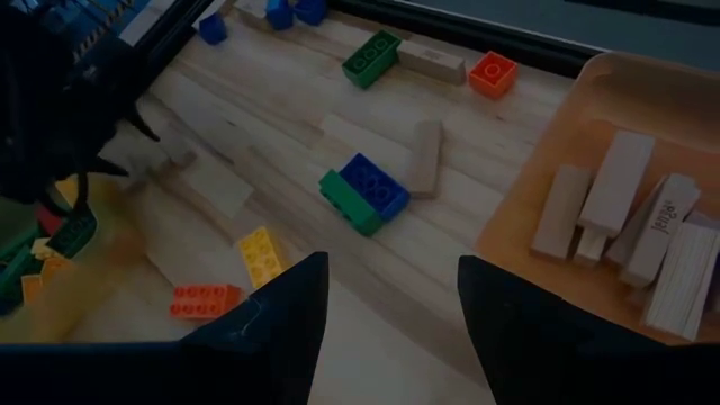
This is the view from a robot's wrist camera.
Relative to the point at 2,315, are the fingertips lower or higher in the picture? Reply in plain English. The fingertips are higher in the picture.
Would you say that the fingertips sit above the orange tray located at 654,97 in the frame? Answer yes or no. No.
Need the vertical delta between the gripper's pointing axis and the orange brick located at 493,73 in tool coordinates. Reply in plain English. Relative to where the jaws point in the wrist view, the orange brick located at 493,73 is 51 mm up.
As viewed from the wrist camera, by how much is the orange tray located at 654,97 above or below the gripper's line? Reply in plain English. In the gripper's frame, the orange tray sits relative to its pointing line, up or down, at 35 mm up.
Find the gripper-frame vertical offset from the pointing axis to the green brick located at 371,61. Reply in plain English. From the hand camera's perspective, the green brick located at 371,61 is offset from the gripper centerline by 62 mm up.
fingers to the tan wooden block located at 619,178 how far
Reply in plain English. The distance separating the tan wooden block located at 619,178 from the fingertips is 220 mm.
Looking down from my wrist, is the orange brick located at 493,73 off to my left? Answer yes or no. no
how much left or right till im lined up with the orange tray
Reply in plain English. The off-center distance of the orange tray from the gripper centerline is 209 mm right.
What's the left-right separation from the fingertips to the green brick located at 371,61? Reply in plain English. Measured left/right from the fingertips, the green brick located at 371,61 sits 3 mm left.
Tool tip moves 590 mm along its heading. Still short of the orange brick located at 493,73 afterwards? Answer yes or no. no
